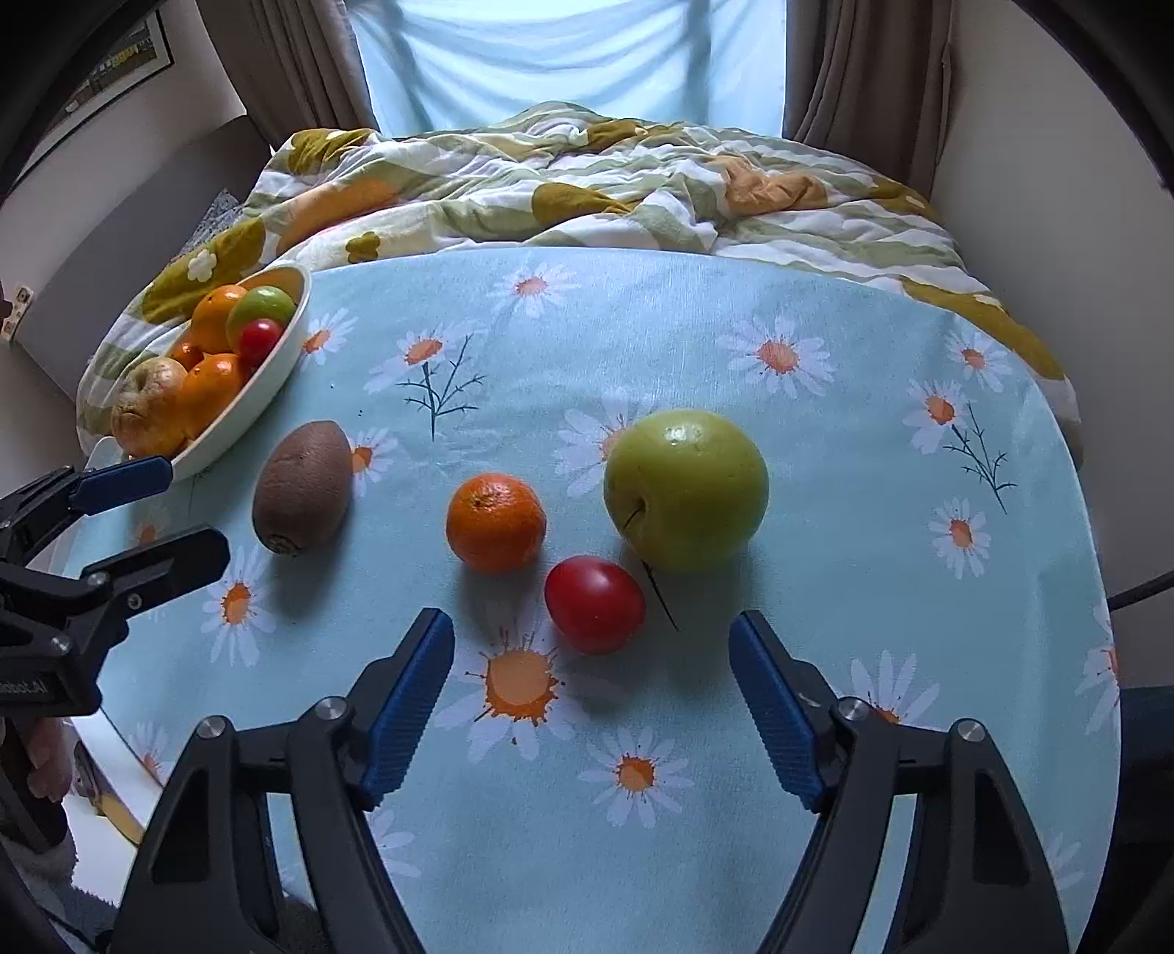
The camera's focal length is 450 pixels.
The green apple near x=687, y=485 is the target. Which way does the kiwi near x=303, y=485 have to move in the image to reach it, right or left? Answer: right
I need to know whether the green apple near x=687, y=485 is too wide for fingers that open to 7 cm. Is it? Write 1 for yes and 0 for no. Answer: 0
